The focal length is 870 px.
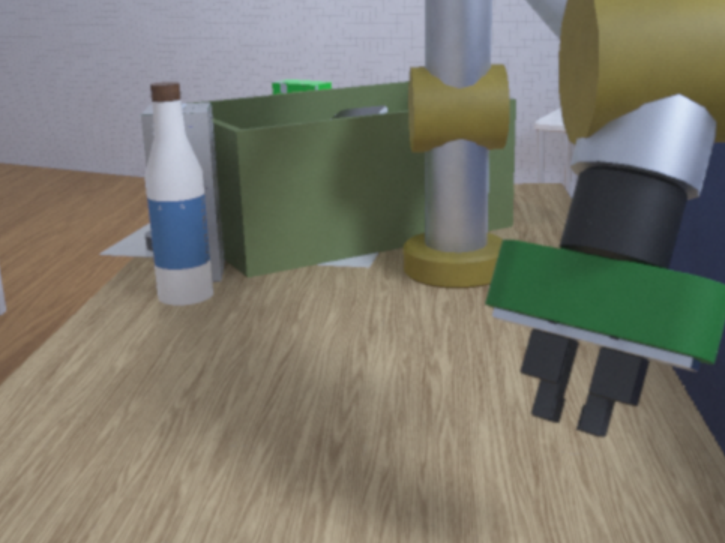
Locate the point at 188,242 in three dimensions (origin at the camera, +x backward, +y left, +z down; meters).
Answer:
(-0.907, 0.183, -0.031)

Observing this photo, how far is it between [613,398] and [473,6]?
53.0cm

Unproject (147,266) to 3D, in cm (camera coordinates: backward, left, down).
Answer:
(-105.5, 26.3, -0.6)

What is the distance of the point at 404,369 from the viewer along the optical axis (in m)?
0.762

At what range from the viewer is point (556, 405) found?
18.70 inches

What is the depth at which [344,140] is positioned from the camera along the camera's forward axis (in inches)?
39.78

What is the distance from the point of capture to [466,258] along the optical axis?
0.939 meters

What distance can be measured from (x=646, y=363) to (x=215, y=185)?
0.631 metres

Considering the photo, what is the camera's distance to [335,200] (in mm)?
1027

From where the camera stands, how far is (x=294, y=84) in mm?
1286

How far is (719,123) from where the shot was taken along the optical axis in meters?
0.465

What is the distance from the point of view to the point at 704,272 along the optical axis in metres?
1.036

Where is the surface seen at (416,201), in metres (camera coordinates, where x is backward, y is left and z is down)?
(-1.082, -0.067, -0.087)

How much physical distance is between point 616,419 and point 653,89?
1.008 feet

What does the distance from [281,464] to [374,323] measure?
268 millimetres

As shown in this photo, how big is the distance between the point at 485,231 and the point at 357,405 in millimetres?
342

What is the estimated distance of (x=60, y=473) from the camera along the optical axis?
2.023 ft

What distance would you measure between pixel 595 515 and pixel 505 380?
0.641 feet
